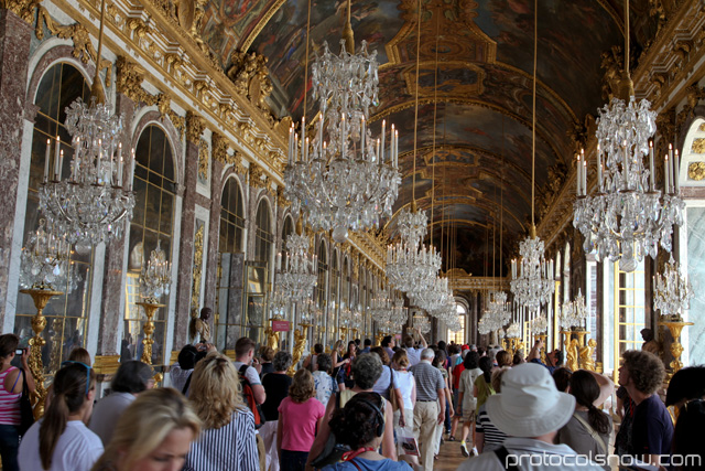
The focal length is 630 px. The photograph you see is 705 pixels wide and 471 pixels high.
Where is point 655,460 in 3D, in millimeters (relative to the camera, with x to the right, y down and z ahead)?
(1864, 1380, 3867)

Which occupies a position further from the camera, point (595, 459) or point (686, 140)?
point (686, 140)

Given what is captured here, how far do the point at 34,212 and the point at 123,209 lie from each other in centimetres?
167

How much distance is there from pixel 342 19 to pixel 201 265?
7840 millimetres

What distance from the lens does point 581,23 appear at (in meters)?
15.7

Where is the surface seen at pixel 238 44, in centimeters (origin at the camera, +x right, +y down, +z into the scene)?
(-269, -449, 1483)

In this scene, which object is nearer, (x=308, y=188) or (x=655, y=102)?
(x=308, y=188)

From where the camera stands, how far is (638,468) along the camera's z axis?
11.8 feet

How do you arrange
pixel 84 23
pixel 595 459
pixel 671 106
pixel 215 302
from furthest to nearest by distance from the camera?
pixel 215 302 → pixel 671 106 → pixel 84 23 → pixel 595 459

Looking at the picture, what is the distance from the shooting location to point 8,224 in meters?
7.57

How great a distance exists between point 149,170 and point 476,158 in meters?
21.9

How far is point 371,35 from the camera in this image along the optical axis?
1870 centimetres

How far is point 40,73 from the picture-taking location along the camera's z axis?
8.30 m

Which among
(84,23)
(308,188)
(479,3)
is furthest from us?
(479,3)

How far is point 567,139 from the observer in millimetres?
21688

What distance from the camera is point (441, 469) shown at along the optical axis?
369 inches

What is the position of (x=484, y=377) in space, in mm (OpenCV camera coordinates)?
(1567, 1692, 7496)

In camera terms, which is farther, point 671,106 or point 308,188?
point 671,106

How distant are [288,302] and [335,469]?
10.6 m

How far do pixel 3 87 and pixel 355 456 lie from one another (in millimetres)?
6616

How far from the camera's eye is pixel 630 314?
16.5 metres

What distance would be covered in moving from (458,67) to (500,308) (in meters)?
10.5

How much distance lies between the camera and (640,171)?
6344mm
